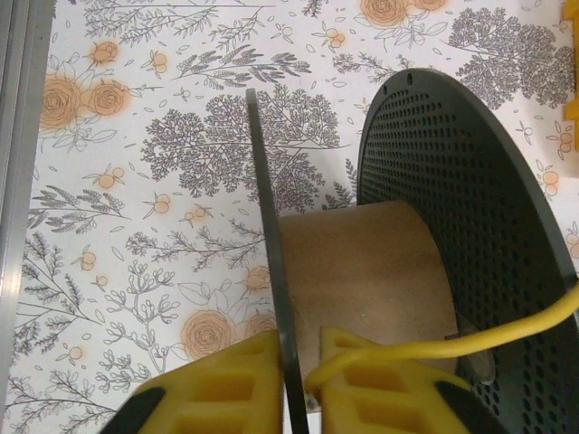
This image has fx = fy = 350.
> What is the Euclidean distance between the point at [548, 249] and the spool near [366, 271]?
0.060m
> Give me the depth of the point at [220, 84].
0.284m
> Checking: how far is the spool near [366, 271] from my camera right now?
0.133m
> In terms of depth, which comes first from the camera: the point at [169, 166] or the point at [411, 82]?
the point at [411, 82]
